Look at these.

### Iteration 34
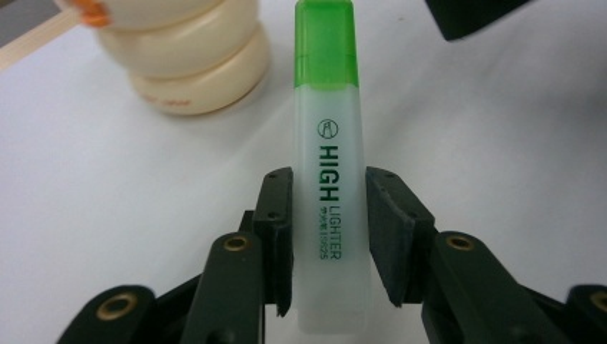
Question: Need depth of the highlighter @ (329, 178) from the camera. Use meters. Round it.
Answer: 0.09m.

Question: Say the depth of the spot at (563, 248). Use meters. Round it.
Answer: 0.15m.

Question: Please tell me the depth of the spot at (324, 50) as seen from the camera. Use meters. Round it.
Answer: 0.10m.


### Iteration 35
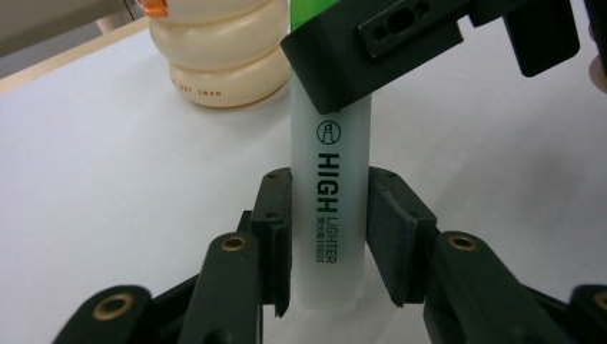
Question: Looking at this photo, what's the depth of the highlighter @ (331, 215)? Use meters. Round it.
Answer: 0.09m.

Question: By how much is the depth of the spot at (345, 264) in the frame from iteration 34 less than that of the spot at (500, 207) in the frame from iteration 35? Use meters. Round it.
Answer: 0.08m.

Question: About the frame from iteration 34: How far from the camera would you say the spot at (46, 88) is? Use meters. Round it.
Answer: 0.27m.

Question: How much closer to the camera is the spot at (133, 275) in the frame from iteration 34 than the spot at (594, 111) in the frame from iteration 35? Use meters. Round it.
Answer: 0.05m.

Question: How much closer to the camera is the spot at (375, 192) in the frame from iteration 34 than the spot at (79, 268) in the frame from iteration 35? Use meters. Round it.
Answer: 0.08m.

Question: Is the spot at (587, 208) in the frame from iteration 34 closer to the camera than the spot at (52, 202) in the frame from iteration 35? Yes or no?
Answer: Yes.

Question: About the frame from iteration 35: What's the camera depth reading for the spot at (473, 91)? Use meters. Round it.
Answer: 0.24m.

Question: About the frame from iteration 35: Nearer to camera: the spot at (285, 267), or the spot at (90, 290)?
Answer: The spot at (285, 267).

